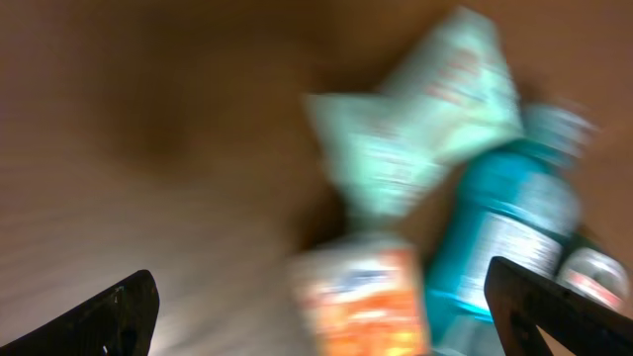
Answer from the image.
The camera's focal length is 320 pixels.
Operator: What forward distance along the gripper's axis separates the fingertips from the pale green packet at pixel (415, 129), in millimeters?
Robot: Approx. 98 mm.
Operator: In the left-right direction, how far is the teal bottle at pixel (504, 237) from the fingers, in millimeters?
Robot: About 116 mm right, I think.
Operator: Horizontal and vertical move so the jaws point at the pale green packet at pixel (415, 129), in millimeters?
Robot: Adjust 55 mm right and 22 mm up.
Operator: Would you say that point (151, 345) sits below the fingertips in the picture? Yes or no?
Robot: Yes.
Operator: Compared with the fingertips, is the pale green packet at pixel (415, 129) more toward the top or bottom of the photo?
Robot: The pale green packet at pixel (415, 129) is closer to the top edge than the fingertips.
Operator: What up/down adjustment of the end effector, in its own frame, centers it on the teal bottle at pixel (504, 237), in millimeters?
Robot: It's 44 mm down in the gripper's frame.
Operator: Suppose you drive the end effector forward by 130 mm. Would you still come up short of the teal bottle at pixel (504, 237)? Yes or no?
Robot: no
